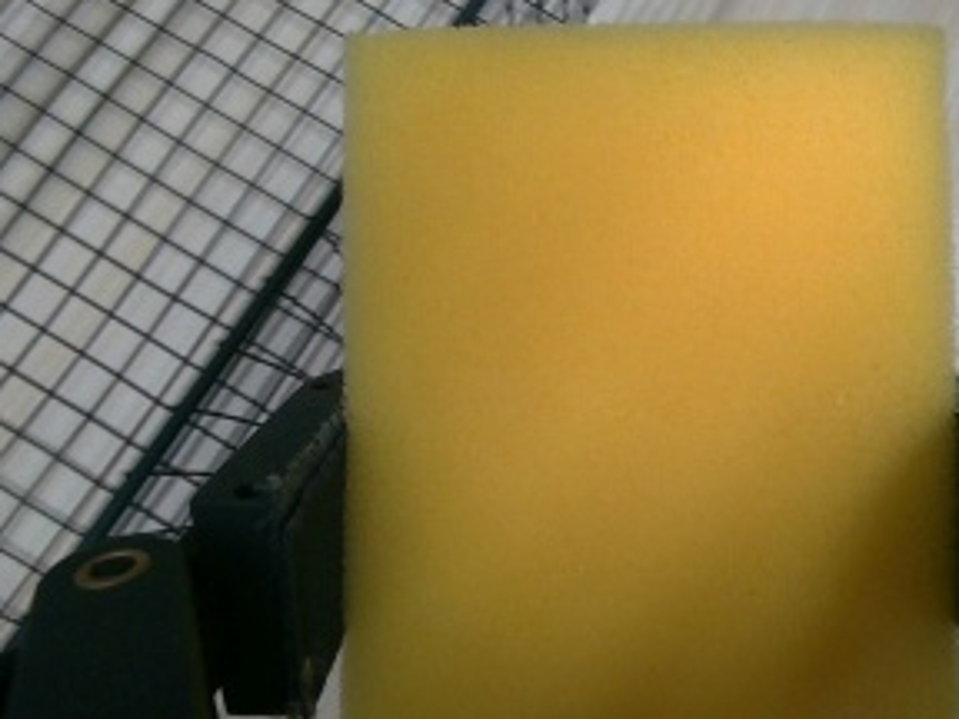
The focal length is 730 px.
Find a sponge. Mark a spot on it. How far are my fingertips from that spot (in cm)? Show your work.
Where the fingertips would meet: at (634, 407), depth ≈ 11.4 cm
Sponge: at (650, 394), depth ≈ 7.6 cm
Ahead = object depth - fingertip depth = 7.6 - 11.4 = -3.8 cm
Right of the fingertips ≈ -0.1 cm
Down from the fingertips ≈ -0.4 cm
Total distance = √(ahead² + right² + down²) = √((-3.8)² + (-0.1)² + (-0.4)²) = 3.8 cm
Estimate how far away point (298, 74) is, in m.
0.214
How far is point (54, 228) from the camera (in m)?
0.203
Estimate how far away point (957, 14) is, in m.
0.231
